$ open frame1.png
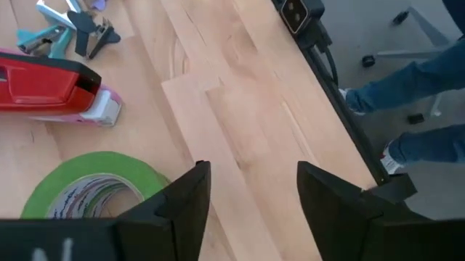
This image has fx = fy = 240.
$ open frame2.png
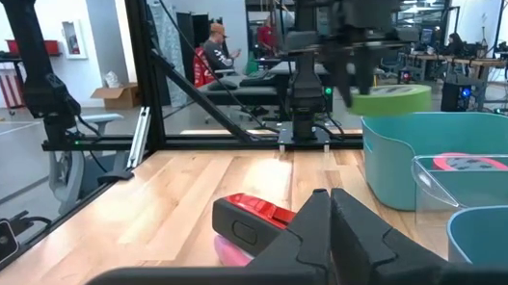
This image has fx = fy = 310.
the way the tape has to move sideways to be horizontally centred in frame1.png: right.
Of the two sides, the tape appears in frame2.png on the right.
